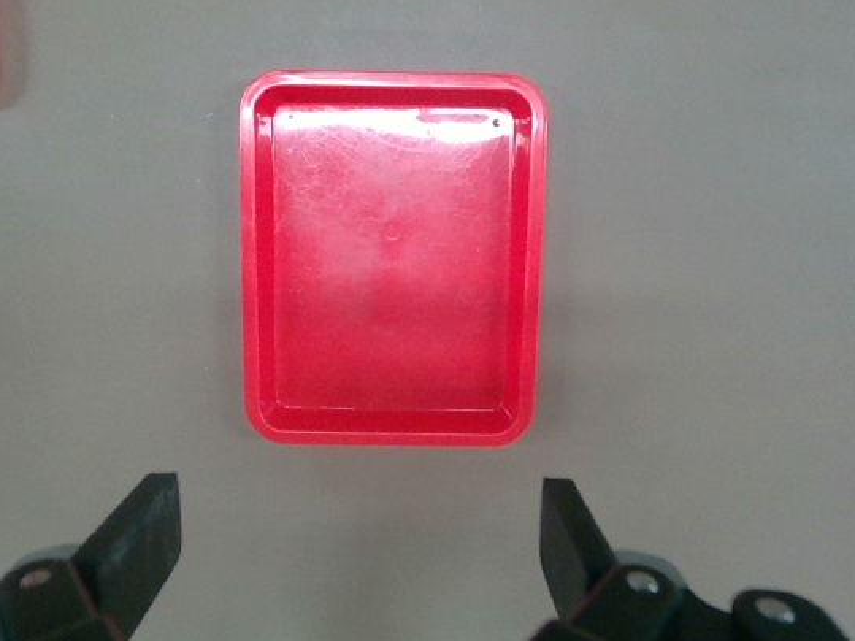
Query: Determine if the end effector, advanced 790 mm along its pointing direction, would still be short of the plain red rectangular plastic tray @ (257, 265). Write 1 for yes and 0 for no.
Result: 0
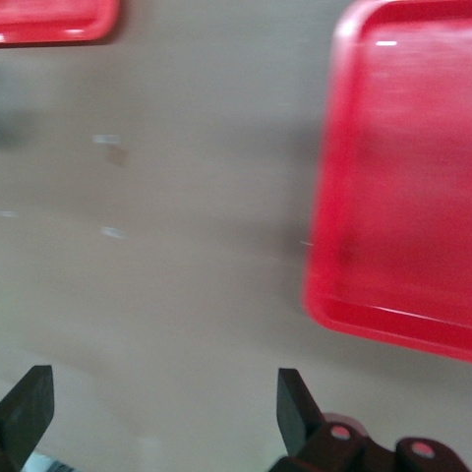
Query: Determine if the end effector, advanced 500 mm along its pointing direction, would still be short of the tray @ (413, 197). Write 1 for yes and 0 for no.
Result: 0
